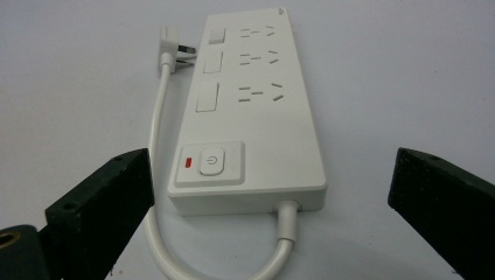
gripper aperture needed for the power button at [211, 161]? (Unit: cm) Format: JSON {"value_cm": 1.2}
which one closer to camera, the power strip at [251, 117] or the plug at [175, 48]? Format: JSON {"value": "power strip"}
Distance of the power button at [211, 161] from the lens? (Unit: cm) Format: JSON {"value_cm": 14.1}
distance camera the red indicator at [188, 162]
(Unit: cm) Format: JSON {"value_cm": 14.3}
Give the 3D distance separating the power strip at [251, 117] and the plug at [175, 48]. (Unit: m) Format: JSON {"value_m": 0.116}
